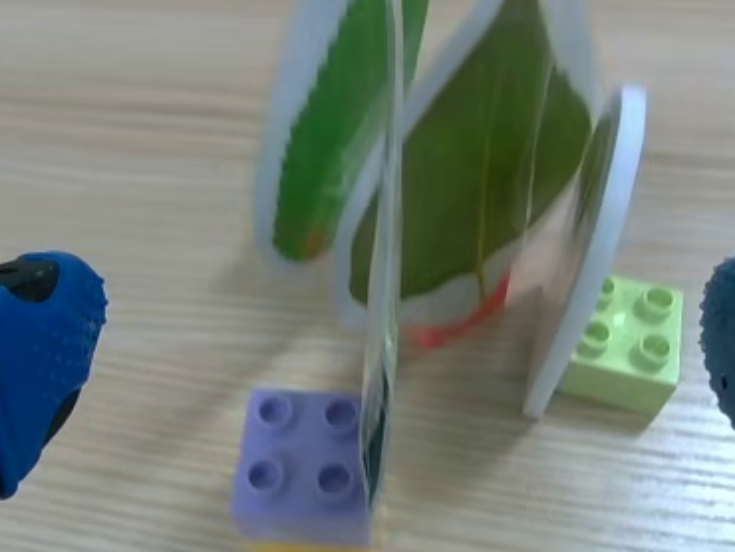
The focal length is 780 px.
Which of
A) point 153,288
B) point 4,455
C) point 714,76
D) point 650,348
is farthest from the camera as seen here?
point 714,76

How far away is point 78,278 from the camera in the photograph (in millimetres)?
104

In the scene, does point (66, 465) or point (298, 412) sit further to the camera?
point (66, 465)

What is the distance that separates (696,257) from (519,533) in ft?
0.37

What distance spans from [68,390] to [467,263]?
0.14 meters

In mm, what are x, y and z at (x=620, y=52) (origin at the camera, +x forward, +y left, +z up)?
(320, -104, 92)

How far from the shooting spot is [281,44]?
13.22 inches

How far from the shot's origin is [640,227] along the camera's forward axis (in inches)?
10.53

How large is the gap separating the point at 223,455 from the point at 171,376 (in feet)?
0.11

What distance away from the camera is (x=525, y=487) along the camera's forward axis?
0.715 feet

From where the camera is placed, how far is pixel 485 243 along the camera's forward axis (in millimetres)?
218

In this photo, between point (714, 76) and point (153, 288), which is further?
point (714, 76)

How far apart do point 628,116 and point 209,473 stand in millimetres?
149

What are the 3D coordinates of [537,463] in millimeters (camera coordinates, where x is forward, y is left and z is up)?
(222, -47, -53)

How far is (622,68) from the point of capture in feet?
1.03

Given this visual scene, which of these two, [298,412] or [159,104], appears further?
[159,104]

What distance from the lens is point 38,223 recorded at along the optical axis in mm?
286

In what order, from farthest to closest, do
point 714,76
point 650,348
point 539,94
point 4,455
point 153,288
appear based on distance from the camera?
point 714,76
point 153,288
point 650,348
point 539,94
point 4,455

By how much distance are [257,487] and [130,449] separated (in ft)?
0.21

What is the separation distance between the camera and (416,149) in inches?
7.21

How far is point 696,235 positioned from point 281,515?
16.9 centimetres

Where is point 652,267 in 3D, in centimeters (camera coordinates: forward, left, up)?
(25.7, -9.3, 0.3)

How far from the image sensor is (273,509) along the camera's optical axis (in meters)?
0.18
